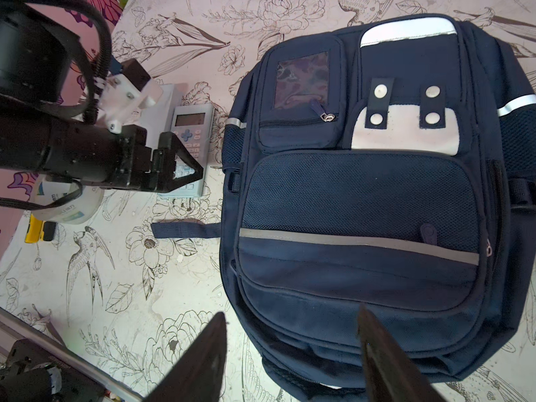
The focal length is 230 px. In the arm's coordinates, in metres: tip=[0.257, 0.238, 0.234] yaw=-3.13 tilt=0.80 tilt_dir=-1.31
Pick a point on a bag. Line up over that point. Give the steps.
Bag: pixel (385, 149)
Where the gripper would land: (322, 295)
Offset right in the picture ≈ 0.076 m
Offset up in the picture ≈ 0.144 m
Picture right, in the arm's axes = (cos(yaw), sin(yaw)) = (cos(-3.13), sin(-3.13)) = (-1.000, -0.012)
Picture up, in the arm's axes = (-sin(yaw), cos(yaw)) = (0.012, -1.000)
Move = offset right × picture right + offset up × picture up = 0.076 × (-1.000, -0.012) + 0.144 × (0.012, -1.000) = (-0.074, -0.145) m
New position = tip + move = (0.257, 0.238) + (-0.074, -0.145) = (0.183, 0.093) m
Distance to move = √((-0.074)² + (-0.145)²) = 0.163 m
Already lined up (within 0.02 m)? 0.163 ≥ 0.02, so no
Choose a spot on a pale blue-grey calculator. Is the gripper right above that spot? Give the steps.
Pale blue-grey calculator: pixel (191, 124)
Where the gripper would land: (322, 295)
Offset right in the picture ≈ -0.229 m
Offset up in the picture ≈ 0.254 m
Picture right, in the arm's axes = (cos(yaw), sin(yaw)) = (cos(-3.13), sin(-3.13)) = (-1.000, -0.012)
Picture up, in the arm's axes = (-sin(yaw), cos(yaw)) = (0.012, -1.000)
Move = offset right × picture right + offset up × picture up = -0.229 × (-1.000, -0.012) + 0.254 × (0.012, -1.000) = (0.232, -0.251) m
New position = tip + move = (0.257, 0.238) + (0.232, -0.251) = (0.489, -0.013) m
Distance to move = √(0.232² + (-0.251)²) = 0.342 m
Lined up (within 0.02 m)? 0.342 ≥ 0.02, so no
